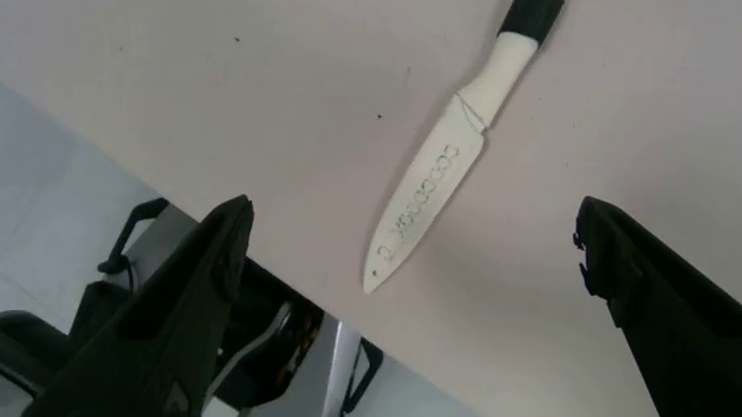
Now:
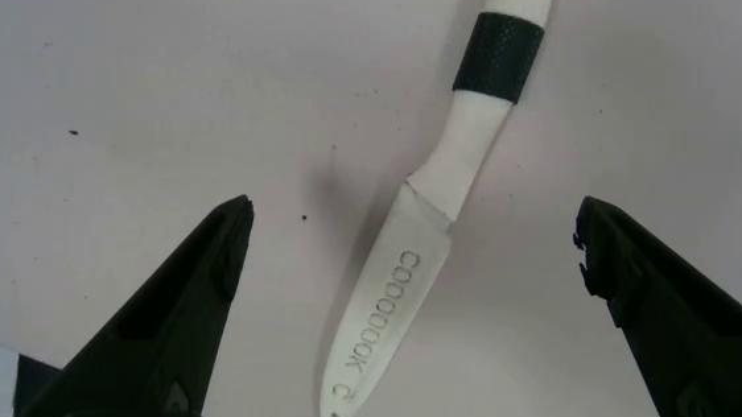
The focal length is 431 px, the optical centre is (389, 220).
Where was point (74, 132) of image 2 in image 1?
[237, 39]
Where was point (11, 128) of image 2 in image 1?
[197, 30]
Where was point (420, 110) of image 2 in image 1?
[473, 46]
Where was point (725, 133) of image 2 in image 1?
[703, 89]
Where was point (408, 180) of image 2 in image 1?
[458, 92]
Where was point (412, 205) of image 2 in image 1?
[459, 109]
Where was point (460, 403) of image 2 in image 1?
[475, 285]
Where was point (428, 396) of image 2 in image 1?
[450, 275]
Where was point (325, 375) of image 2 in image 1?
[374, 236]
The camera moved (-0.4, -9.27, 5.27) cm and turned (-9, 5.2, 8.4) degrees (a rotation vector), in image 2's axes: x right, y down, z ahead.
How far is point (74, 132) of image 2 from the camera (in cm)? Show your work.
In image 1: (237, 39)
Lens distortion: small
With the camera's turn undone = (237, 39) rotated by (9, -5.2, -8.4) degrees = (143, -25)
Parallax in y = -25 - 132 = -157 px
Pixels from centre = -25 - 220 = -245 px
Depth = (focal length × move down - pixels from centre × move ahead) / parallax = (431 × (-9.27) - (-245) × 5.27) / (-157) = (-3995.37 - (-1291.15)) / (-157) = -2704.22 / (-157) = 17.2 cm
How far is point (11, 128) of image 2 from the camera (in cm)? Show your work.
In image 1: (197, 30)
Lens distortion: small
With the camera's turn undone = (197, 30) rotated by (9, -5.2, -8.4) degrees = (94, -32)
Parallax in y = -32 - 128 = -160 px
Pixels from centre = -32 - 220 = -252 px
Depth = (focal length × move down - pixels from centre × move ahead) / parallax = (431 × (-9.27) - (-252) × 5.27) / (-160) = (-3995.37 - (-1328.04)) / (-160) = -2667.33 / (-160) = 16.7 cm
